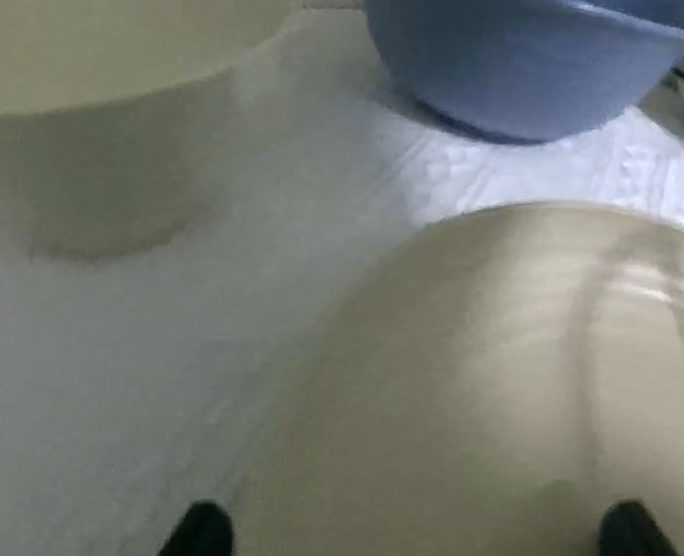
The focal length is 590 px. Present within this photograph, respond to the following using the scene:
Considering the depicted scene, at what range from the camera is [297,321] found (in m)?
0.17

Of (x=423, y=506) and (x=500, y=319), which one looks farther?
(x=500, y=319)

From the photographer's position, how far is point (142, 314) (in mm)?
160

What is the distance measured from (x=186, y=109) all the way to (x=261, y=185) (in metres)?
0.07

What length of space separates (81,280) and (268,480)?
4.22 inches

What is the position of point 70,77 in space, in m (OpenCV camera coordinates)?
(-0.106, -0.080, 0.200)

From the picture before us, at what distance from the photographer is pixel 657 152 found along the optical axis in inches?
10.58

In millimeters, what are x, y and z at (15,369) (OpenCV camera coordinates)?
(-91, 22, 142)

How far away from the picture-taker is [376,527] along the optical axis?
104 millimetres

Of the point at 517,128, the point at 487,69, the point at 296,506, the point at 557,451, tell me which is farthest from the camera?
the point at 517,128

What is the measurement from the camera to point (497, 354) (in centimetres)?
14.0

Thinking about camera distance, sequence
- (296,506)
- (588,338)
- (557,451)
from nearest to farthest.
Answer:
1. (296,506)
2. (557,451)
3. (588,338)

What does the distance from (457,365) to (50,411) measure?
10.4cm

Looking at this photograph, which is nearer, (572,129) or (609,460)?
(609,460)

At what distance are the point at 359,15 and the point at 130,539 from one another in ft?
1.02

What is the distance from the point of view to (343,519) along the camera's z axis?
0.10 meters

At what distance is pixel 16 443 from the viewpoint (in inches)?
5.03

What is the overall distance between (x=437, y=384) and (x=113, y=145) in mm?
95

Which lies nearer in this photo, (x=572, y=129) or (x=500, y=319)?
(x=500, y=319)

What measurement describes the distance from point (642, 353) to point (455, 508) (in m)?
0.08

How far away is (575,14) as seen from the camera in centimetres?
16.2

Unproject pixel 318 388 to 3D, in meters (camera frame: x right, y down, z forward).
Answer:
(-0.004, 0.020, 0.107)

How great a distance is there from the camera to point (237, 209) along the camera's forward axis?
195mm
